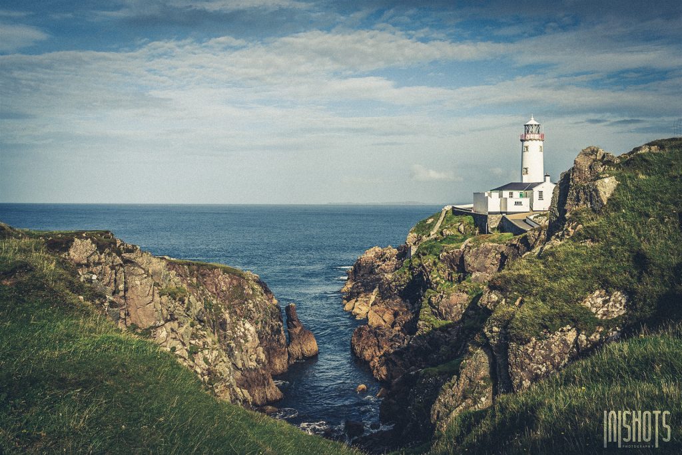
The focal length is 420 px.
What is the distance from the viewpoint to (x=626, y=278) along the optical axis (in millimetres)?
20688

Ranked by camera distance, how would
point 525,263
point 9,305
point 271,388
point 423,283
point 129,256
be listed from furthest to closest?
point 423,283 → point 271,388 → point 129,256 → point 525,263 → point 9,305

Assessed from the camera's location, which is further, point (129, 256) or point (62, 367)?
point (129, 256)

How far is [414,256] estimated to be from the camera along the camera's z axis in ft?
221

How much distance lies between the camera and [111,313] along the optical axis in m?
24.7

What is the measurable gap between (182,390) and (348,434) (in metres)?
22.4

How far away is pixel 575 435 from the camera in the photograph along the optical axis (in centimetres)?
1026

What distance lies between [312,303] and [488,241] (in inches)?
1298

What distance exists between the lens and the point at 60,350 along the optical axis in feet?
49.1

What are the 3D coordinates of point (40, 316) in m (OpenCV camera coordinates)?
(-12.51, 3.71, 17.53)

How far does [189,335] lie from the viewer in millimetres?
30578

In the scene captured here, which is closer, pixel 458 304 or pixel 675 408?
pixel 675 408

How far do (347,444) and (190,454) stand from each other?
76.5 ft

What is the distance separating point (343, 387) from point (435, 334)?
37.2 ft

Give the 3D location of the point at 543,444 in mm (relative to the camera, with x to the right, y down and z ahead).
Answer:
(5146, 5501, 10672)

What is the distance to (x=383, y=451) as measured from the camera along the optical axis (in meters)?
29.3

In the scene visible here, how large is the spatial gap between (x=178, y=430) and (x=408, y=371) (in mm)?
31293

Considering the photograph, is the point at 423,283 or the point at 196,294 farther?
the point at 423,283

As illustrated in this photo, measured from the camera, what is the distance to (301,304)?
73062 mm

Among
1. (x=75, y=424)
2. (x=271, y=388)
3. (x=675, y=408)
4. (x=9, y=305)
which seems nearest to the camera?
(x=675, y=408)

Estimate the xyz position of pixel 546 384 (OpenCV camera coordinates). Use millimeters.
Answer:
(7470, 5702, 15289)

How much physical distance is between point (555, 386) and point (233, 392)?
22.9m

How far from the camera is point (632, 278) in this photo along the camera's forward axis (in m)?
20.5
